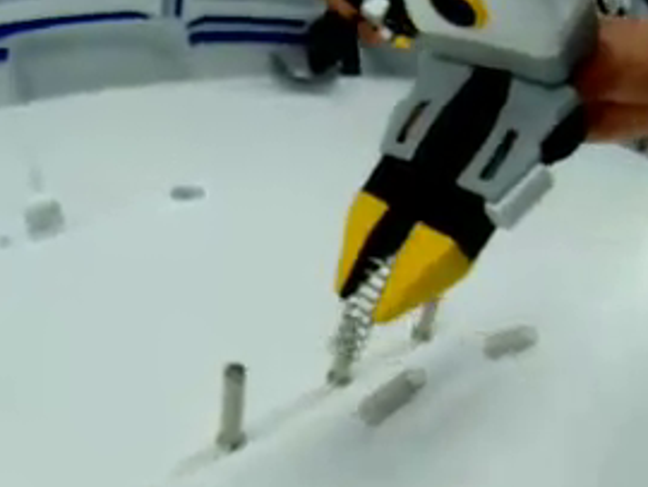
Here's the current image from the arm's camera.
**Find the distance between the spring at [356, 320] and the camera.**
226 millimeters.

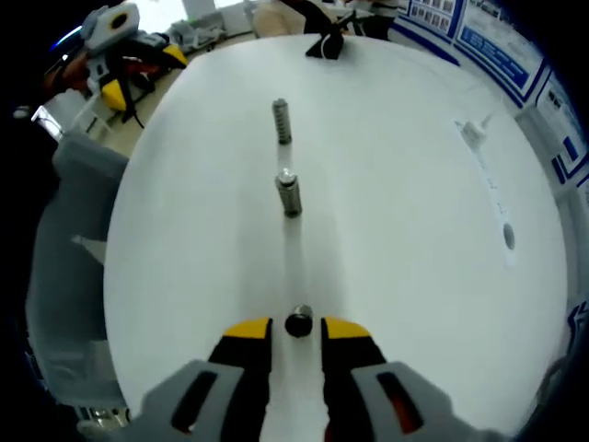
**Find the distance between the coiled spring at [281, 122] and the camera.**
174 millimeters.

